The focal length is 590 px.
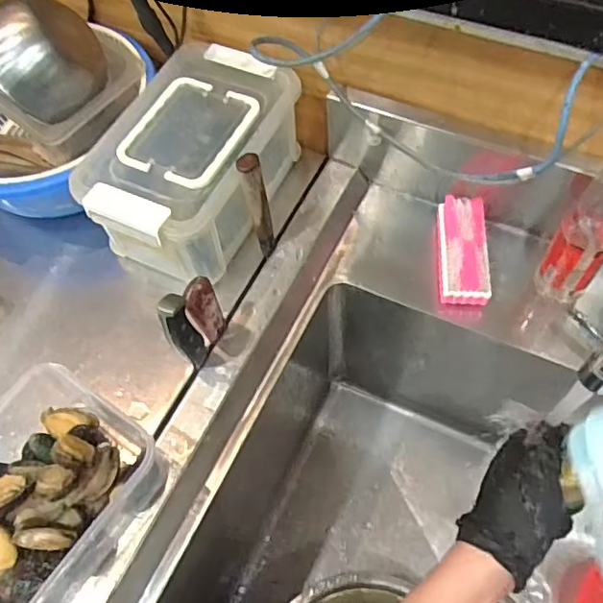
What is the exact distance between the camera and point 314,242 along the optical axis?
689mm

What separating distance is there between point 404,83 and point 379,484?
55.5 centimetres

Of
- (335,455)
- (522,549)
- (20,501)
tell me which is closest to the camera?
(522,549)

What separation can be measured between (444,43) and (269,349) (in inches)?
14.14

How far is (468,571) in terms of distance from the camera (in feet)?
1.228

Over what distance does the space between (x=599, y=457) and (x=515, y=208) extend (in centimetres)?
38.7

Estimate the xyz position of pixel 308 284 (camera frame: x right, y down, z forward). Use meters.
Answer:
(0.008, -0.019, 0.676)

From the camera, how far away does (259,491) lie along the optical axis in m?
0.784

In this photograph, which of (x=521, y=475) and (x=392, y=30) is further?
(x=392, y=30)

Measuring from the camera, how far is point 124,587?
0.533m

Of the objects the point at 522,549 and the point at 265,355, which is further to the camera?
the point at 265,355

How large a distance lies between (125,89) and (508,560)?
25.18 inches

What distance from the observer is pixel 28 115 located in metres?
0.674

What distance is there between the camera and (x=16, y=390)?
1.854ft

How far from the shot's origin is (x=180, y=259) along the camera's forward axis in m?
0.644

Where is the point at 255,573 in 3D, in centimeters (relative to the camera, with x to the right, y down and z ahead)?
(-6.3, 37.7, 81.0)

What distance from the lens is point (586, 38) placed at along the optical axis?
47.4cm

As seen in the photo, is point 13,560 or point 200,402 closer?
point 13,560

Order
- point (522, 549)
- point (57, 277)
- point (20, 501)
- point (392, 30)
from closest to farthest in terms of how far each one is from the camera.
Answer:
point (522, 549), point (20, 501), point (392, 30), point (57, 277)

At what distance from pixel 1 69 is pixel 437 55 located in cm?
46.6

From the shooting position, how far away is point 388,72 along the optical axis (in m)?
0.631

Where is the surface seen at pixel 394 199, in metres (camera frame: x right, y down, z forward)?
(0.125, -0.138, 0.792)

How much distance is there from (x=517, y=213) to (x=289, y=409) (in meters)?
0.390
